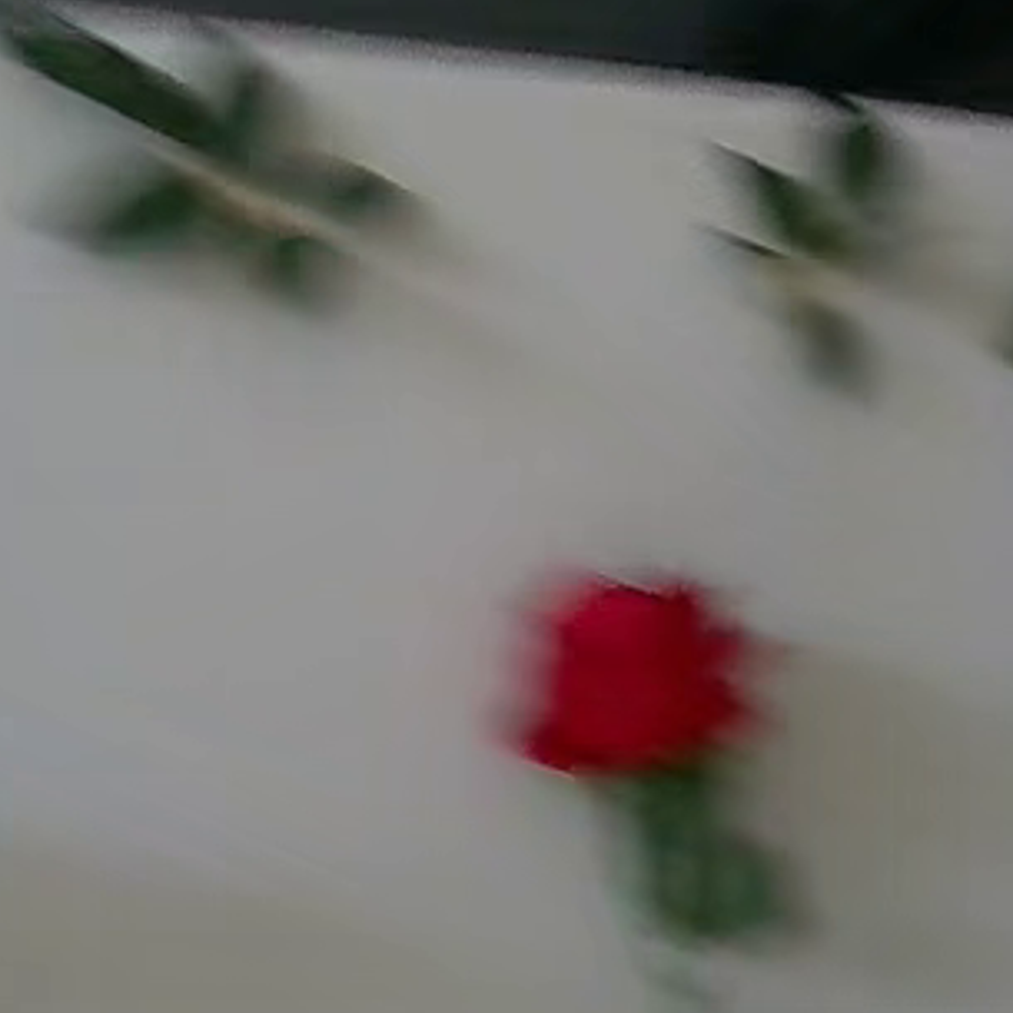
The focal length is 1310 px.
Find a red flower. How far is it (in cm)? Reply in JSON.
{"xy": [606, 672], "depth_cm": 42.0}
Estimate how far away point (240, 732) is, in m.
0.41
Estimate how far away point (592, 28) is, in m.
1.50
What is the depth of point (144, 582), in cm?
41.1
